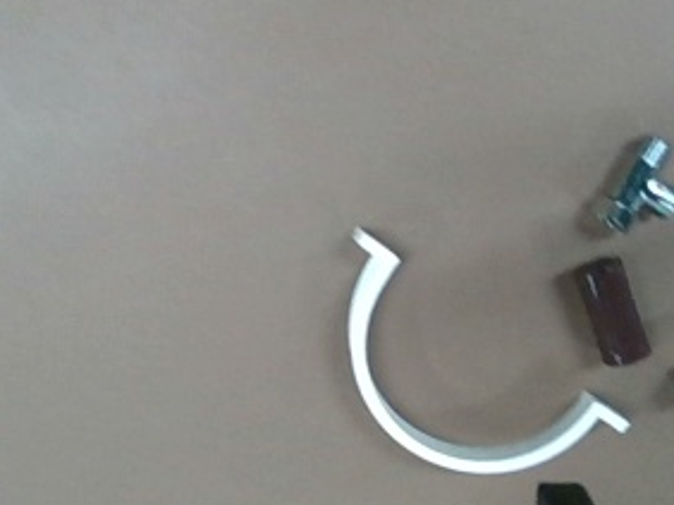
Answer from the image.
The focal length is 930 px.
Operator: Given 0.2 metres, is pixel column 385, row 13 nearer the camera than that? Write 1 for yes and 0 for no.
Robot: 0
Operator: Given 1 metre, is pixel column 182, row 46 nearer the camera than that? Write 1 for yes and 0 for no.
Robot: 1
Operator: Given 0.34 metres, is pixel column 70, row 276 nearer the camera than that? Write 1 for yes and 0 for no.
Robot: 0
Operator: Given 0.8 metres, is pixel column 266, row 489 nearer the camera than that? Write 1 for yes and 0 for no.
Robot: 1
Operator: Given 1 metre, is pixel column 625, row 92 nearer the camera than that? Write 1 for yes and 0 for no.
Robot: 1
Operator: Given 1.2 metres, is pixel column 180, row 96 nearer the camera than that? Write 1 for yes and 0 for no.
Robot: 1
